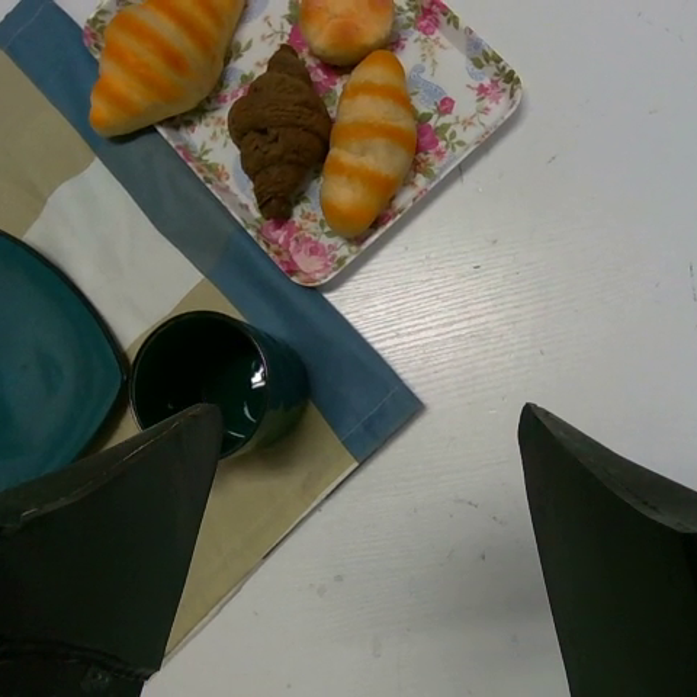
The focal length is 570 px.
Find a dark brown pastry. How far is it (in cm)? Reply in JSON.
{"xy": [280, 122], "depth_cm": 37.7}
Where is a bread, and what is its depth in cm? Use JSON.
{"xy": [161, 64], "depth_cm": 39.0}
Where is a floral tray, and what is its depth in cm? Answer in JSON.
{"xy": [465, 87], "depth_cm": 40.9}
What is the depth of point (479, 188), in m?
0.402
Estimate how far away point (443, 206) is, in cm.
40.5
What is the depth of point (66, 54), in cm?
45.3
